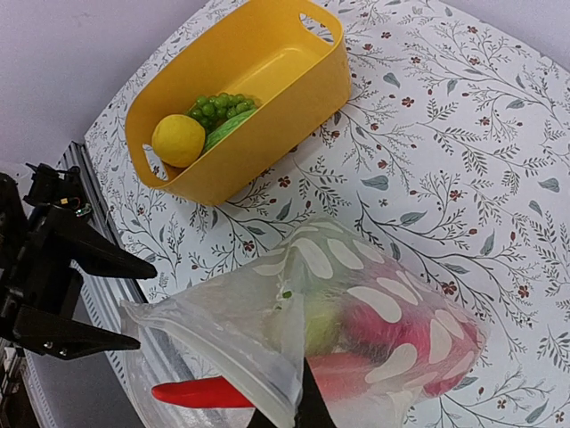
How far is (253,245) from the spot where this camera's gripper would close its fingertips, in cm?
29.9

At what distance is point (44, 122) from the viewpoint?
0.604m

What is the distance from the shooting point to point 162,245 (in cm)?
44.8

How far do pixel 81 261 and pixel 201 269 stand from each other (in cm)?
22.3

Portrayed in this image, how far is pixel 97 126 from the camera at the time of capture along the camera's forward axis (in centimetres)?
65.2

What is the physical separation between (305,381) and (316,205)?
0.306 m

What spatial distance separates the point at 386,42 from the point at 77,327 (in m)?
0.510

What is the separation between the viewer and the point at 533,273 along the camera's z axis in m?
0.254

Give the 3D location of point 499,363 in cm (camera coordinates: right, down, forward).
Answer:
(22.9, 16.2, 24.2)

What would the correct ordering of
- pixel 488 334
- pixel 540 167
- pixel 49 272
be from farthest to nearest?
pixel 540 167
pixel 488 334
pixel 49 272

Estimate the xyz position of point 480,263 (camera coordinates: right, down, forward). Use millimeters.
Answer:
(212, 56, 282)

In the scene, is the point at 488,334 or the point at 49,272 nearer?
the point at 49,272

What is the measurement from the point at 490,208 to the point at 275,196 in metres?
0.269

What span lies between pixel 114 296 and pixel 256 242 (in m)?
0.293

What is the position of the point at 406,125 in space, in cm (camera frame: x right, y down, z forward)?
(15.5, -11.1, 35.9)

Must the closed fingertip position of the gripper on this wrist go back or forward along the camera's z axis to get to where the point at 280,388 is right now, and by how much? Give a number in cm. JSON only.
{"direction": "back", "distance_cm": 2.1}

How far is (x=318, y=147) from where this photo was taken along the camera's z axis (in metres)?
0.396

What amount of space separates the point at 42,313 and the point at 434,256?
13.84 inches

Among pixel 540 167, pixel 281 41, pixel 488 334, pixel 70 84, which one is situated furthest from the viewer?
pixel 70 84

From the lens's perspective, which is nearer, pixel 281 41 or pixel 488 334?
pixel 488 334

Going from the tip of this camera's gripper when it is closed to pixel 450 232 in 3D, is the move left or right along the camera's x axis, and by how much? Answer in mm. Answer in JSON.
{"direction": "right", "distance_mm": 182}

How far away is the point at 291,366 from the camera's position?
79mm

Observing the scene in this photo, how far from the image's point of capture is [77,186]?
0.599m

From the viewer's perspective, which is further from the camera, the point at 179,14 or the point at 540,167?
the point at 179,14

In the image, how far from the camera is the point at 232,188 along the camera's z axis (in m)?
0.393

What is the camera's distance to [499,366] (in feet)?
0.789

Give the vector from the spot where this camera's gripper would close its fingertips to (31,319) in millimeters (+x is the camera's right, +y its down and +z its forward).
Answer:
(-149, 10, 31)
